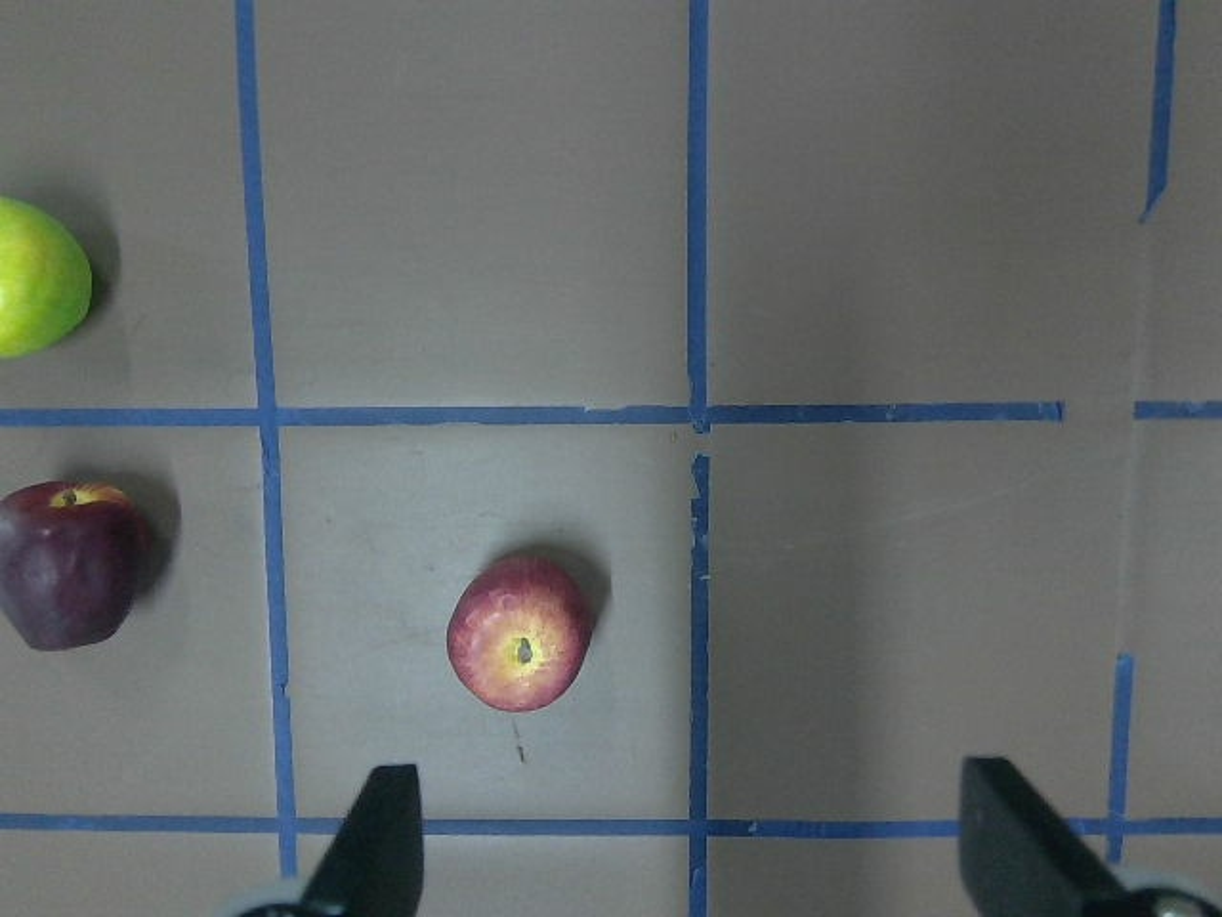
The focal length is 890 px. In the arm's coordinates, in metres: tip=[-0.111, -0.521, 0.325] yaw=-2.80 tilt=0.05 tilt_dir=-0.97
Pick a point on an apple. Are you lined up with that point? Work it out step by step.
Apple: pixel (520, 631)
Where the gripper would land: (652, 527)
Error right in the image ~ -0.068 m
Error up in the image ~ -0.041 m
Image right, in the arm's axes = (cos(yaw), sin(yaw)) = (cos(-2.80), sin(-2.80)) = (-0.942, -0.335)
Image up, in the arm's axes = (-sin(yaw), cos(yaw)) = (0.335, -0.942)
Move = error right * image right + error up * image up = -0.068 * (-0.942, -0.335) + (-0.041) * (0.335, -0.942) = (0.050, 0.061) m
Target = tip + move = (-0.111, -0.521) + (0.050, 0.061) = (-0.061, -0.460) m
Length of the move = sqrt(0.050**2 + 0.061**2) = 0.079 m
Lined up (within 0.02 m)? 0.079 >= 0.02, so no
